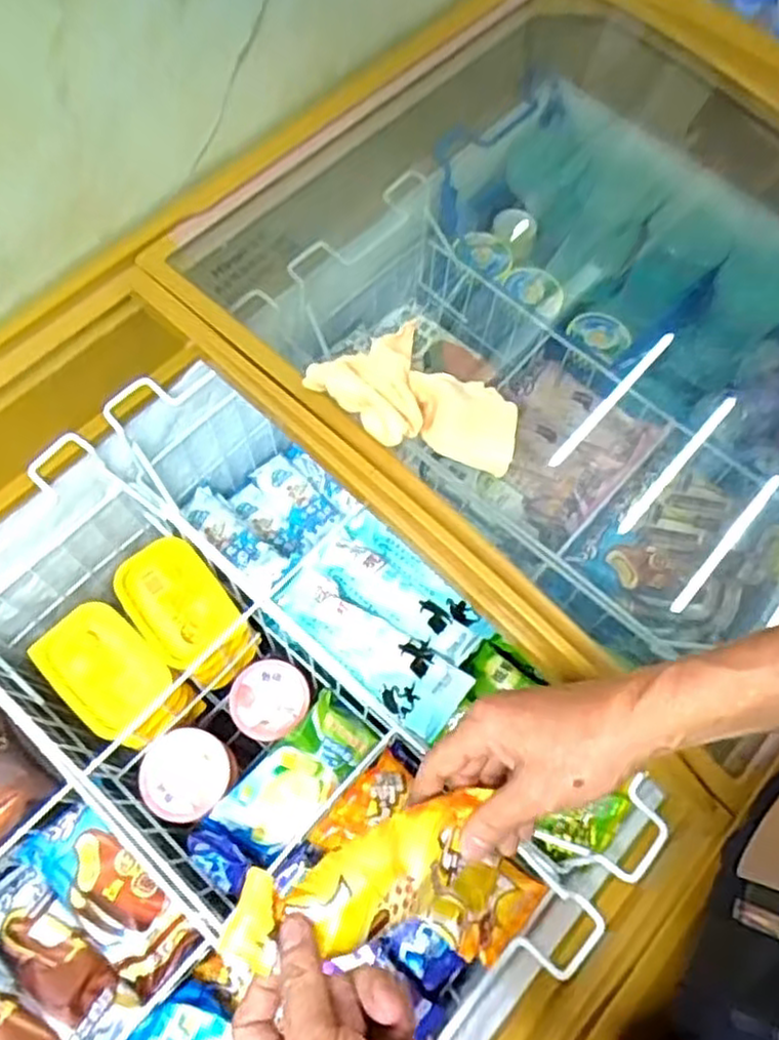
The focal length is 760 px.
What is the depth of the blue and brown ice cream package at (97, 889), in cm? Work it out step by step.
Opposite edges: (44, 824), (171, 973)
Actual span ≈ 16.3 cm
Span in pixels = √((171 - 44)² + (973 - 824)²) = 196 px
Distance from the camera = focal length · actual span / span in pixels = 760 · 16.3 / 196 = 63.2 cm
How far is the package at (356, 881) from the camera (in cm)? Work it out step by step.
Opposite edges: (227, 921), (496, 871)
Actual span ≈ 14.7 cm
Span in pixels = √((496 - 227)² + (921 - 871)²) = 274 px
Distance from the camera = focal length · actual span / span in pixels = 760 · 14.7 / 274 = 40.8 cm
